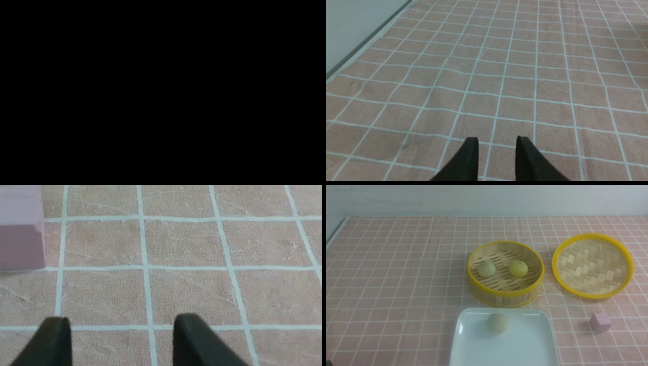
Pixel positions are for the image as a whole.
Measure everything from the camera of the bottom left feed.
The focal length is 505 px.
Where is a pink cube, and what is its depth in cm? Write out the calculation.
Location: (10, 226)
Edges: (8, 185), (11, 269)
Span in the image = √((11 − 8)² + (269 − 185)²) = 84 px
Physical span ≈ 4.8 cm
Distance = focal length × physical span ÷ span in the image = 505 × 4.8 ÷ 84 = 28.9 cm
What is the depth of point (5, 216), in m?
0.269
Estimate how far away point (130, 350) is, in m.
0.251
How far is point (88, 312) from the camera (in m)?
0.268
